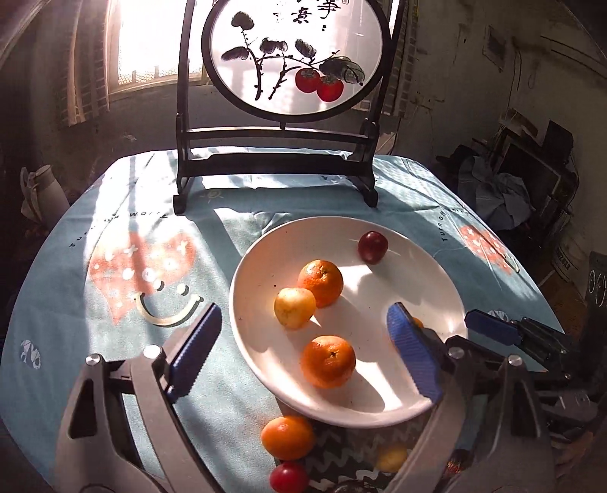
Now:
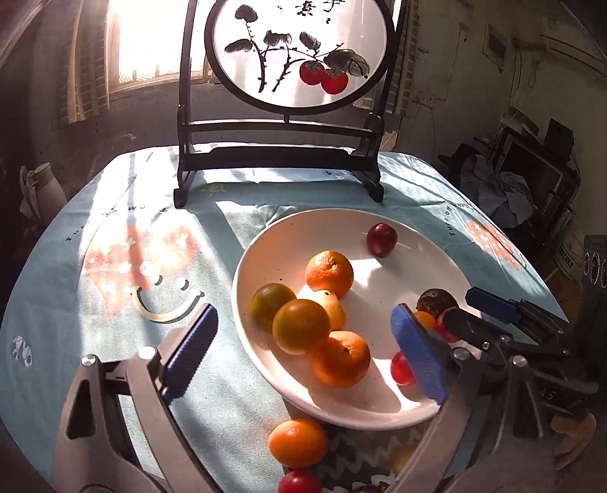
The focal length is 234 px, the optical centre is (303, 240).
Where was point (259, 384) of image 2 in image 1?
[254, 383]
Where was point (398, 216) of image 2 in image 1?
[391, 222]
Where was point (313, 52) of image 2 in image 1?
[309, 60]
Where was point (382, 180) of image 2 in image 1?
[377, 185]
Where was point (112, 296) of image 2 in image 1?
[116, 301]
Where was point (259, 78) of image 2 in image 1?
[255, 86]
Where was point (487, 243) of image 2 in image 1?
[479, 248]
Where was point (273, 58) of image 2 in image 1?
[269, 66]
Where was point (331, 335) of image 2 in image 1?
[318, 339]
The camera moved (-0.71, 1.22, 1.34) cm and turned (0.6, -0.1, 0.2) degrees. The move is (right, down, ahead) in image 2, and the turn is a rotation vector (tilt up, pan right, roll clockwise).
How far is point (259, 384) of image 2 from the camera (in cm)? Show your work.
In image 1: (254, 383)
Lens distortion: too large to triangulate
Estimated depth ≈ 15.7 cm
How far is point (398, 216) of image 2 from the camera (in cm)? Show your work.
In image 1: (391, 222)
Lens distortion: too large to triangulate
Estimated depth ≈ 37.4 cm
